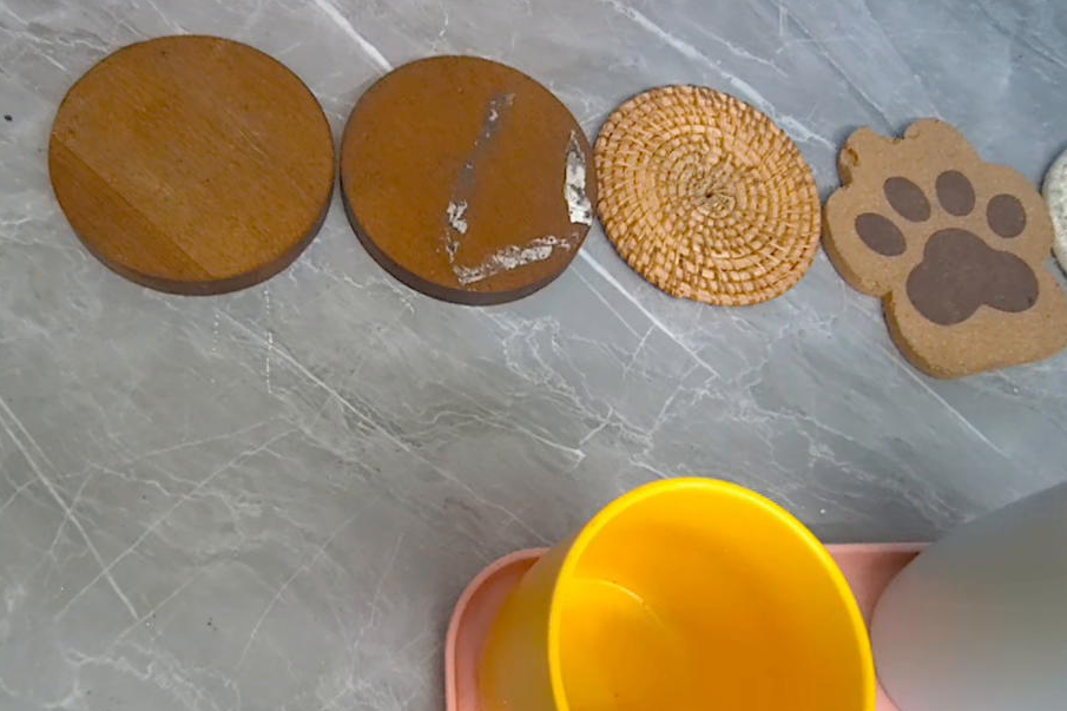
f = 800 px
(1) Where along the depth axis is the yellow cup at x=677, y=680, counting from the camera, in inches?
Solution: 10.6 inches
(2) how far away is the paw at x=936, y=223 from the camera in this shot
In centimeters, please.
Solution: 36.4 centimeters
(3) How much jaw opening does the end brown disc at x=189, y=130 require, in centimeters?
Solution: 10.8 centimeters
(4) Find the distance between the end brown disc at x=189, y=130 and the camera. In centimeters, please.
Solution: 31.8 centimeters
